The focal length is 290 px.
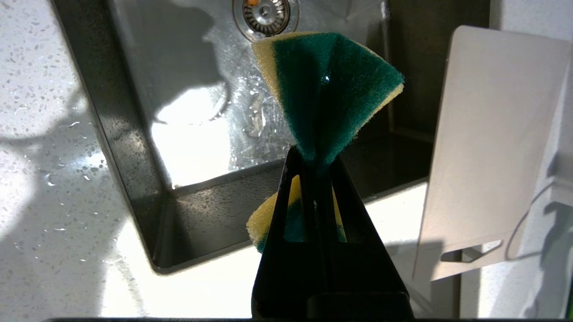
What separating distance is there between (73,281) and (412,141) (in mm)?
548

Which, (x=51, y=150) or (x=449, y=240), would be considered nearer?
(x=51, y=150)

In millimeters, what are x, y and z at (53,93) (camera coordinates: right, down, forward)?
(-191, -59, 237)

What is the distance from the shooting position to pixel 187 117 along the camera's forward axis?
484mm

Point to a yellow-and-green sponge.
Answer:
[331,94]

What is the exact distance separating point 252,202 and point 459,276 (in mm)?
460

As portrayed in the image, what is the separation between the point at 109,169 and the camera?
266mm

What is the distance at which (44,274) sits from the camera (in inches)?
10.33

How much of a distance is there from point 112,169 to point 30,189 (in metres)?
0.063

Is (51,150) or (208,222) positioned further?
(208,222)

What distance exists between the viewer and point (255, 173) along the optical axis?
542 mm

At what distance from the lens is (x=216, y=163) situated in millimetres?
518

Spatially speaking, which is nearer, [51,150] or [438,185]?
[51,150]

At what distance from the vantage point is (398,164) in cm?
47.7

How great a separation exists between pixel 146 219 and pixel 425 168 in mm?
391

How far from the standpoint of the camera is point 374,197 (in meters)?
0.393

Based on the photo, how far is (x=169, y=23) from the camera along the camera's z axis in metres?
0.443

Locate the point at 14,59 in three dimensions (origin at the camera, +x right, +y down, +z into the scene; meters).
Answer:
(-0.209, -0.081, 0.222)
